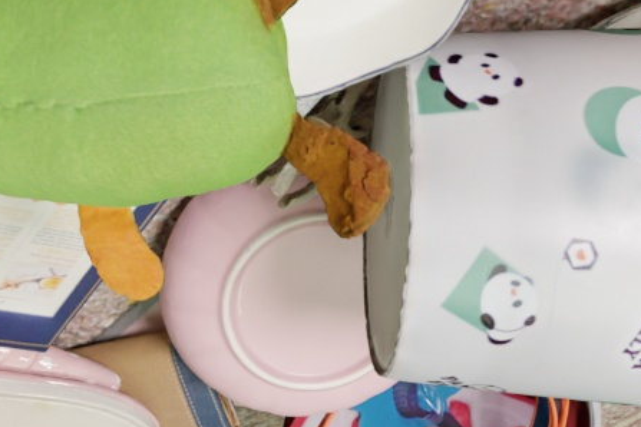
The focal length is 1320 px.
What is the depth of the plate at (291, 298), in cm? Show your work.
Opposite edges: (273, 180), (273, 415)
True size: about 14.8 cm
Size in pixels = 415 - 180 = 235 px
Depth = focal length * true size / size in pixels = 1320 * 14.8 / 235 = 83.1 cm
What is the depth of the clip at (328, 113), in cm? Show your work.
Opposite edges: (260, 182), (375, 77)
True size: about 9.3 cm
Size in pixels = sqrt((375 - 260)^2 + (182 - 77)^2) = 156 px
Depth = focal length * true size / size in pixels = 1320 * 9.3 / 156 = 78.7 cm
